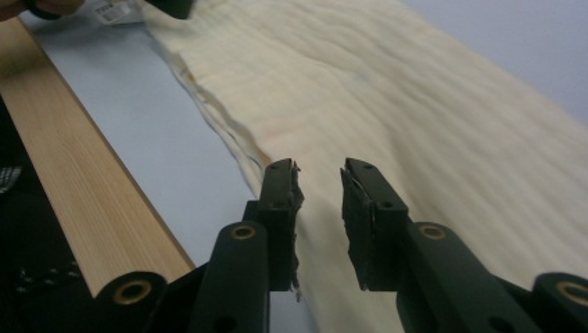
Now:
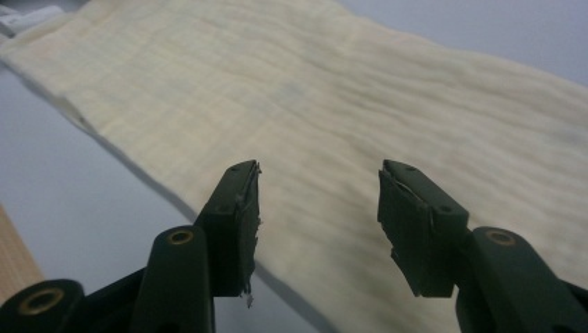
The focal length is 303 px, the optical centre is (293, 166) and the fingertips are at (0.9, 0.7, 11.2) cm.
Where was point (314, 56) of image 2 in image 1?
[386, 41]
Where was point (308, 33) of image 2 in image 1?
[386, 19]
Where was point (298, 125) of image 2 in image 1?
[357, 108]
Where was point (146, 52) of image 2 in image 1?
[244, 34]
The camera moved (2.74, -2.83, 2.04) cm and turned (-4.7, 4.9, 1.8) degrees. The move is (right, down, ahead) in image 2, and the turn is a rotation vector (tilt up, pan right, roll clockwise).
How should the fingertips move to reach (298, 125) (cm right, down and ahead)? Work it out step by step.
Same point in image 1: (357, 108)
Lens distortion: small
Without the rotation = (357, 108) rotated by (4.7, -4.9, -1.8) degrees = (329, 81)
Disparity in y = 81 − 125 = -44 px
Pixels from centre = 81 − 166 = -85 px
Depth = (focal length × move down − pixels from centre × move ahead) / disparity = (303 × (-2.83) − (-85) × 2.04) / (-44) = (-857.49 − (-173.4)) / (-44) = -684.09 / (-44) = 15.5 cm
Right of the camera = (x − centre x) × depth / focal length = (298 − 293) × 15.5 / 303 = 0.3 cm
Down from the camera = (y − centre y) × depth / focal length = (125 − 166) × 15.5 / 303 = -2.1 cm
Offset = (right, down, depth) − fingertips = (0.3, -2.1, 15.5) − (0.9, 0.7, 11.2) = (-0.6, -2.8, 4.3) cm
Would closing now pinch that exact spot? no
